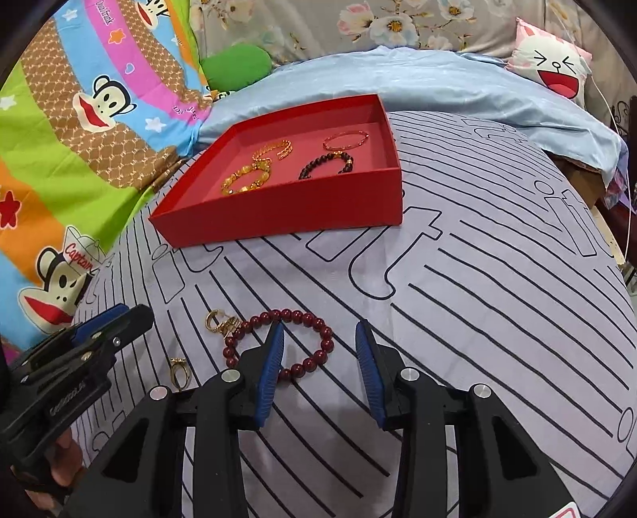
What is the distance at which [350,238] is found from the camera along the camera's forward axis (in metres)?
0.188

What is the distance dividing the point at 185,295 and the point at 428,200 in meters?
0.229

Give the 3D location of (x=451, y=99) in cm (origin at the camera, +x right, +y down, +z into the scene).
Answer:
(25.4, -32.6, 34.2)

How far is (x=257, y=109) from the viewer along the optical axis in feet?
1.475

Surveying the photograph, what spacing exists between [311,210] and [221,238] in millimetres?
95

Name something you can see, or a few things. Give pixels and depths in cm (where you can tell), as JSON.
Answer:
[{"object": "dark red bead bracelet", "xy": [315, 319]}, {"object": "gold ring", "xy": [179, 373]}, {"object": "red tray", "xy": [279, 215], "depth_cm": 18.8}]

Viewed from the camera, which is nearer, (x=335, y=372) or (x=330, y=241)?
(x=335, y=372)

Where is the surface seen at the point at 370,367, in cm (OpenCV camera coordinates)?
(2.0, 3.9, 8.9)

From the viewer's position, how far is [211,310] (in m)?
0.179

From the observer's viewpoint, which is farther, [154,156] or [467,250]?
[154,156]

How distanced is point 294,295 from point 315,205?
66 mm

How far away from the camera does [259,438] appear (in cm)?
11.4

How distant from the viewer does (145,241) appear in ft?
0.929

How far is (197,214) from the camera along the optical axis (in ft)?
0.638

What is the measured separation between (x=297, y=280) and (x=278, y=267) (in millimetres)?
22

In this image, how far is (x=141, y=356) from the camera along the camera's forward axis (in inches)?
6.60

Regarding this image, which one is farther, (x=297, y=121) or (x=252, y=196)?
(x=297, y=121)

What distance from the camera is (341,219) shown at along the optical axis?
0.185m
